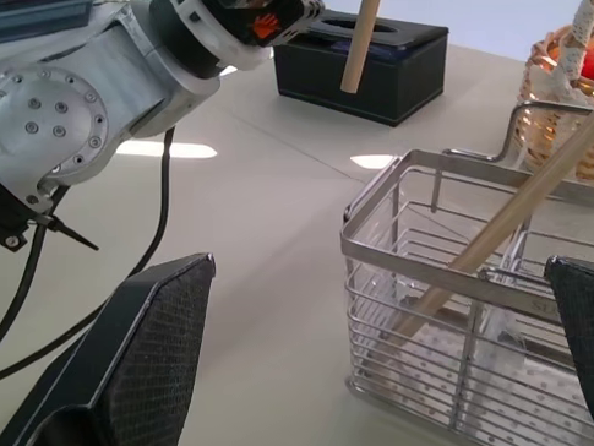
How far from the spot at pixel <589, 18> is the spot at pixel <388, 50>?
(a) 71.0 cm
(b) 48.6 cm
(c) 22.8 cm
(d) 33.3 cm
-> c
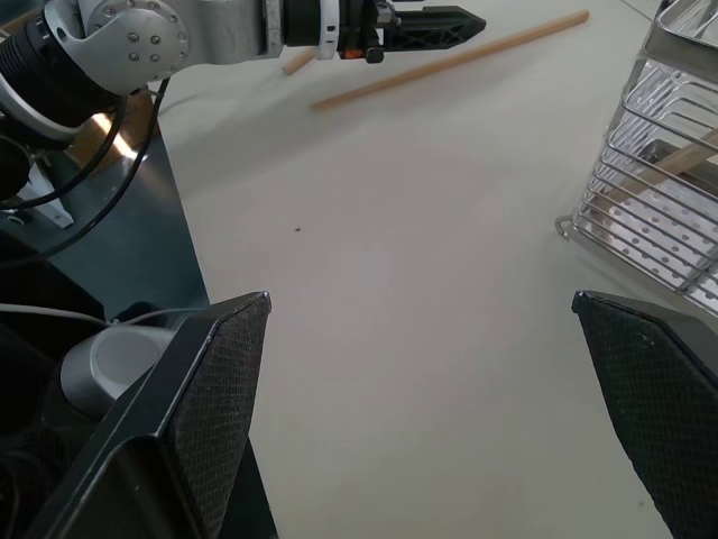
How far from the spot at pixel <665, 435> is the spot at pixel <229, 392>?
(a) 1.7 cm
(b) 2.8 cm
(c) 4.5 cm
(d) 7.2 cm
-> d
